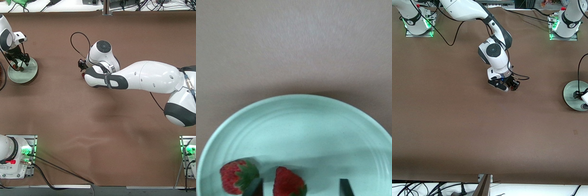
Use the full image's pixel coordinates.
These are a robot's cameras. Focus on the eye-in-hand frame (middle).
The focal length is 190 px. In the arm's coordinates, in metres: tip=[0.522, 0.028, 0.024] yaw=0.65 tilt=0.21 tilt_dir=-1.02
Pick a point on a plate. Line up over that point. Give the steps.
Plate: at (359, 138)
Going straight down, the gripper lands at: (302, 179)
Error right in the picture ≈ 0.055 m
Error up in the picture ≈ 0.035 m
Picture right, in the arm's axes = (cos(yaw), sin(yaw)) = (cos(0.65), sin(0.65)) = (0.796, 0.605)
Picture up, in the arm's axes = (-sin(yaw), cos(yaw)) = (-0.605, 0.796)
Move = error right × picture right + error up × picture up = 0.055 × (0.796, 0.605) + 0.035 × (-0.605, 0.796) = (0.023, 0.061) m
New position = tip + move = (0.522, 0.028) + (0.023, 0.061) = (0.545, 0.089) m
Distance to move = √(0.023² + 0.061²) = 0.065 m
Already lined up (within 0.02 m)? 0.065 ≥ 0.02, so no
